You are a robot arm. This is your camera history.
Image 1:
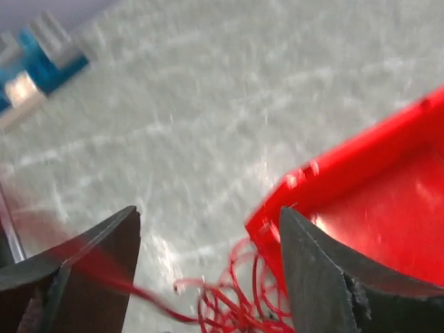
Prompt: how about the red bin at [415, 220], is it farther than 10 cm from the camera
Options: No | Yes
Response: Yes

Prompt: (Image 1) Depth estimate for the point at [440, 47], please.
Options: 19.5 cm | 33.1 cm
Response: 33.1 cm

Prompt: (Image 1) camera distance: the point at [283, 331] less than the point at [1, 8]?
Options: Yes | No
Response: Yes

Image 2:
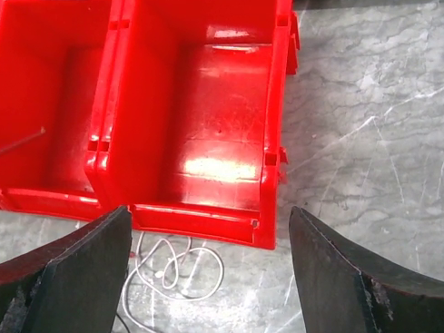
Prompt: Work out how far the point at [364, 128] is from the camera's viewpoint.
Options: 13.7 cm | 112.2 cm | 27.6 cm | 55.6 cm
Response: 27.6 cm

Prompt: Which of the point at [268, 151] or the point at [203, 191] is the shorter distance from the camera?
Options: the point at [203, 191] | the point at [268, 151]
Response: the point at [268, 151]

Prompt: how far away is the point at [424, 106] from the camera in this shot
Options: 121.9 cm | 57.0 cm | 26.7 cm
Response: 26.7 cm

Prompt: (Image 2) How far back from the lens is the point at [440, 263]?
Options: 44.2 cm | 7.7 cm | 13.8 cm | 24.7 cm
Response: 24.7 cm

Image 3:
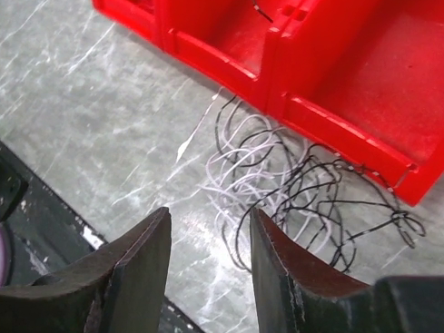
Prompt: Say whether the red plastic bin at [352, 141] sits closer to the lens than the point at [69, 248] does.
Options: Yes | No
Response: Yes

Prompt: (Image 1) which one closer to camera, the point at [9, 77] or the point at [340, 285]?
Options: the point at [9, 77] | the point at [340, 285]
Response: the point at [340, 285]

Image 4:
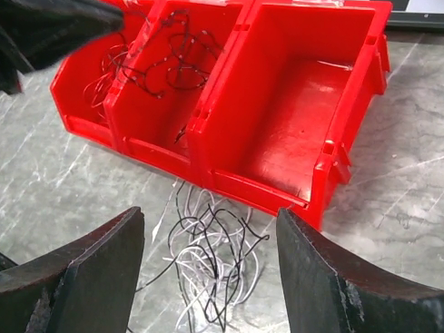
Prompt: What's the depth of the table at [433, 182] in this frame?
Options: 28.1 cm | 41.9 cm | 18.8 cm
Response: 28.1 cm

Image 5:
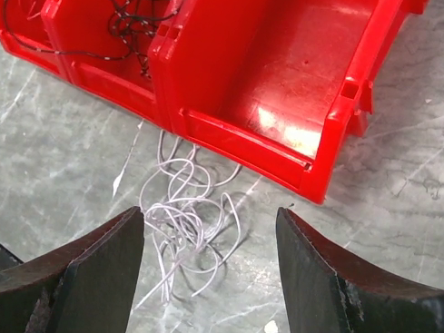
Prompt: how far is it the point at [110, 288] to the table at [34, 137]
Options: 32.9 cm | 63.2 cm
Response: 32.9 cm

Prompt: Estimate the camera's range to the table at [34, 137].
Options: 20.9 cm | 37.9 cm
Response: 37.9 cm

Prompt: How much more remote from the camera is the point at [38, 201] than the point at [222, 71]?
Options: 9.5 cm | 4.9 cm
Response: 9.5 cm

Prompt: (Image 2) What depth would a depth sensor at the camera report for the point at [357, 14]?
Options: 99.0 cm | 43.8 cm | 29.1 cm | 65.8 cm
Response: 29.1 cm

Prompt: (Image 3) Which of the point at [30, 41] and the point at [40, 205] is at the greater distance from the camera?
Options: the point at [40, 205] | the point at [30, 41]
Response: the point at [30, 41]

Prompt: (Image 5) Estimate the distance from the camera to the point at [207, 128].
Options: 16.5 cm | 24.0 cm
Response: 24.0 cm

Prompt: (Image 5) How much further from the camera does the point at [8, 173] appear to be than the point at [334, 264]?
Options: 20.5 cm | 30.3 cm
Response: 30.3 cm

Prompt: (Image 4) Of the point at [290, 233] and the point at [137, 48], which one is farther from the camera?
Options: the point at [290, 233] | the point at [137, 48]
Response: the point at [137, 48]

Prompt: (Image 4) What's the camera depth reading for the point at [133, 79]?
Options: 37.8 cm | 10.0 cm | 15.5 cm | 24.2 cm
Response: 37.8 cm

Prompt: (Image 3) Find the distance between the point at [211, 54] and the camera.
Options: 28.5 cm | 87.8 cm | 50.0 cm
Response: 28.5 cm

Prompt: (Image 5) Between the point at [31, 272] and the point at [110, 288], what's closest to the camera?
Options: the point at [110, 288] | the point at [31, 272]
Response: the point at [31, 272]

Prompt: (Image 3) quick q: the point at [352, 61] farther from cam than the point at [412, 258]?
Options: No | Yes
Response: Yes

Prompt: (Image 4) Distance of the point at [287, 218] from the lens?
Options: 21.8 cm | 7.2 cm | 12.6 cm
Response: 12.6 cm

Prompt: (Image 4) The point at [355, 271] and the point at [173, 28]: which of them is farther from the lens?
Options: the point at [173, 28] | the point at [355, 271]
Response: the point at [173, 28]

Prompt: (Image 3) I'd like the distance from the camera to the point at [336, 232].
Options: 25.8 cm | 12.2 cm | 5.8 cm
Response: 25.8 cm

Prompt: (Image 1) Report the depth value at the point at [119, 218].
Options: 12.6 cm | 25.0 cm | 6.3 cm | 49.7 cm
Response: 12.6 cm

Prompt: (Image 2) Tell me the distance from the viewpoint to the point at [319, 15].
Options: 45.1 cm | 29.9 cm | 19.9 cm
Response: 29.9 cm

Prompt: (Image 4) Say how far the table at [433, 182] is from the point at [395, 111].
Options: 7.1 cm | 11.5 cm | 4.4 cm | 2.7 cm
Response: 7.1 cm

